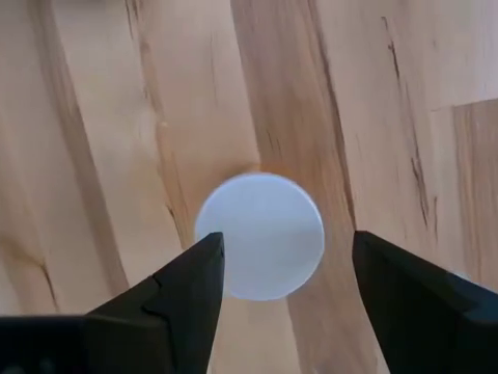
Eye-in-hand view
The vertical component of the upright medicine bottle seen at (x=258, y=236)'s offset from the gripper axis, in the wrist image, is 1 millimeter up.
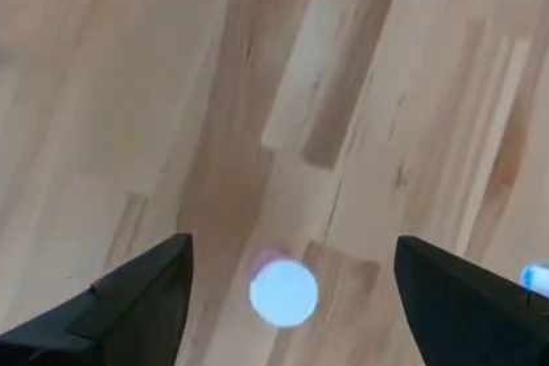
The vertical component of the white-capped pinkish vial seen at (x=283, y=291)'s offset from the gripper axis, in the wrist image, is 46 millimeters down.
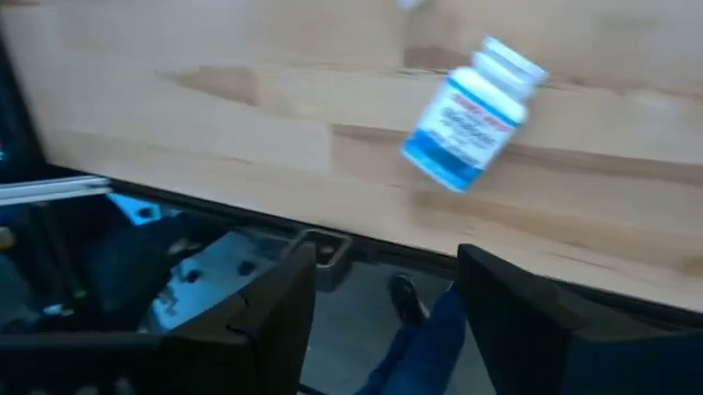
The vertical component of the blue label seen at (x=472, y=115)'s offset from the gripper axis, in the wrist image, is 29 millimeters up.
